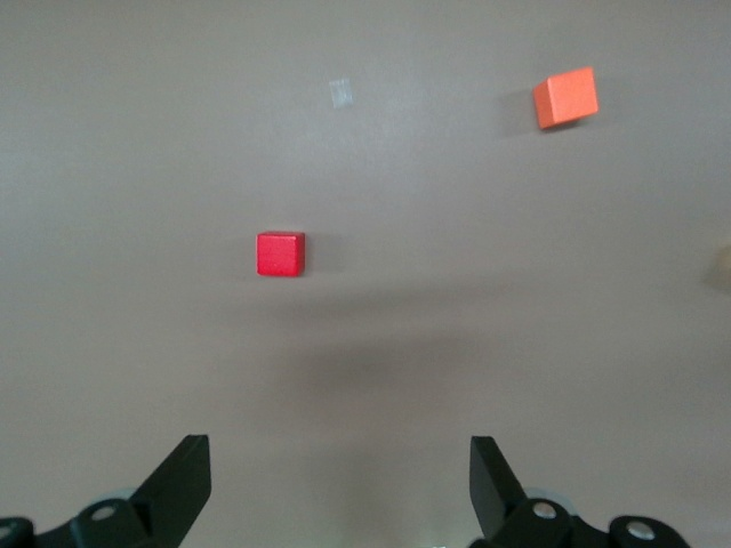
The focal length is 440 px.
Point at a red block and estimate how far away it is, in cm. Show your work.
Position in the image: (280, 250)
Edges: (257, 254), (304, 254)
Span in pixels = 304 − 257 = 47 px
Actual span ≈ 5.4 cm
Distance from the camera = focal length × actual span ÷ span in pixels = 440 × 5.4 ÷ 47 = 50.6 cm
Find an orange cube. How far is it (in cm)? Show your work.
Position in the image: (564, 97)
Edges: (560, 75), (571, 120)
Span in pixels = √((571 − 560)² + (120 − 75)²) = 46 px
Actual span ≈ 5.0 cm
Distance from the camera = focal length × actual span ÷ span in pixels = 440 × 5.0 ÷ 46 = 47.8 cm
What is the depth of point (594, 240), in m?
0.553
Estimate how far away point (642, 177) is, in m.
0.537
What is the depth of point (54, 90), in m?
0.532
